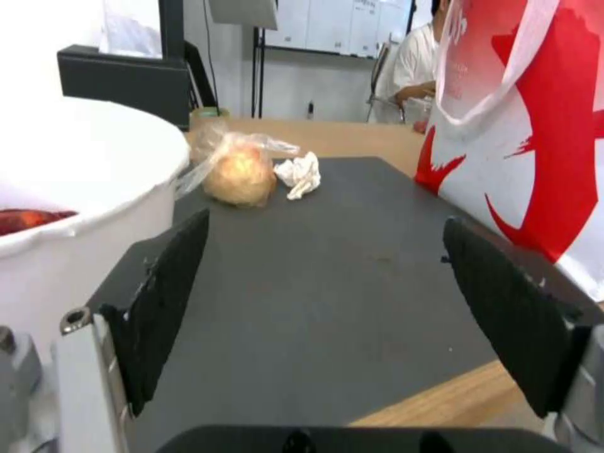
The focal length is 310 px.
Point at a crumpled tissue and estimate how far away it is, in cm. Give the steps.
Position in the image: (302, 176)
Edge pixels: (283, 184), (319, 166)
Apparent size = √((319 − 283)² + (184 − 166)²) = 40 px
Physical size ≈ 5.3 cm
Distance from the camera = focal length × physical size / apparent size = 310 × 5.3 / 40 = 41.1 cm
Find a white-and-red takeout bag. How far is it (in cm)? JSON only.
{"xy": [541, 126], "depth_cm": 31.9}
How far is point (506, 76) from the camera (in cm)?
30.4
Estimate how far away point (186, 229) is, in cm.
10.8
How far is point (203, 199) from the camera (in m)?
0.39
